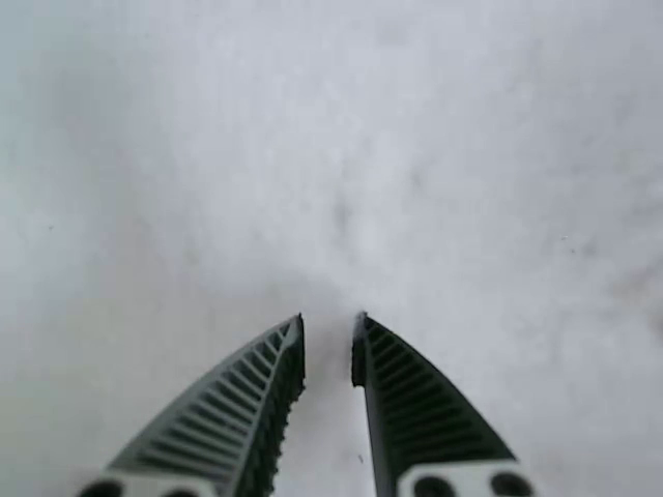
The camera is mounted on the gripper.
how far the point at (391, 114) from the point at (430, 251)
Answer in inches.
1.9 inches
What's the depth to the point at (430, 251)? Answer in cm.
15.4 centimeters
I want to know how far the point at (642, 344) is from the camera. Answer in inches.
5.5 inches
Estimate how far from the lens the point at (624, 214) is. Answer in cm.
14.5 centimeters
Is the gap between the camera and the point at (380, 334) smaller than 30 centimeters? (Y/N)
Y
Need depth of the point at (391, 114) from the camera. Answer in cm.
15.9 centimeters
